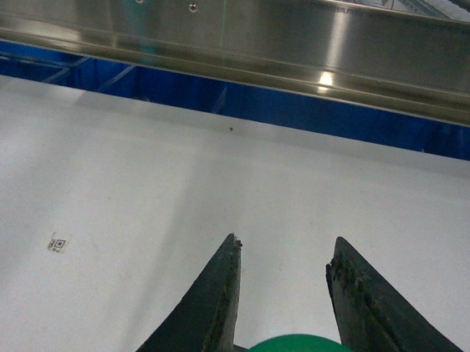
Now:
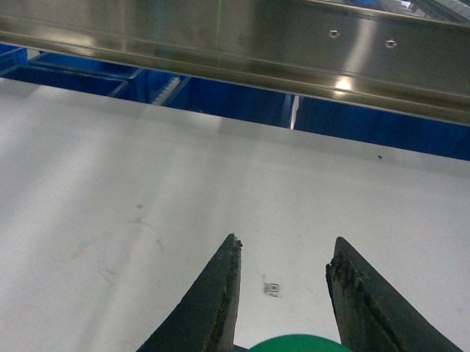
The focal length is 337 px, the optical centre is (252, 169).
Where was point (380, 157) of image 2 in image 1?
[231, 129]
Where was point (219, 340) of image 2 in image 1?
on the gripper
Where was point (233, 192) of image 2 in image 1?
[61, 158]
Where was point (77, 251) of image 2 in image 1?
out of view
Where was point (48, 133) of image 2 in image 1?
out of view
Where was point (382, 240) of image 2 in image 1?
[194, 204]
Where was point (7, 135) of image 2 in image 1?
out of view
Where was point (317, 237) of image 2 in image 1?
[126, 200]
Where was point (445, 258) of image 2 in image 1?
[252, 223]
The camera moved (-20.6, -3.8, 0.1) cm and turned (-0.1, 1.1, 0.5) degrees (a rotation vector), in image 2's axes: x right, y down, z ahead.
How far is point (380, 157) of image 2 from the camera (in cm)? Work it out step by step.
Same point in image 1: (231, 129)
Lens distortion: small
Corrected for the turn = (231, 129) rotated by (0.1, -1.1, -0.5) degrees = (224, 129)
Parallax in x = 224 − 380 = -156 px
Pixels from centre = 224 − 252 = -28 px
Depth = (focal length × move right − pixels from centre × move ahead) / parallax = (337 × (-20.6) − (-28) × 0.1) / (-156) = (-6942.2 − (-2.8)) / (-156) = -6939.4 / (-156) = 44.5 cm
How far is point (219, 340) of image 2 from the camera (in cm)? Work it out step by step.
Same point in image 1: it moves with the camera, so can't triangulate
Estimated depth ≈ 7.1 cm
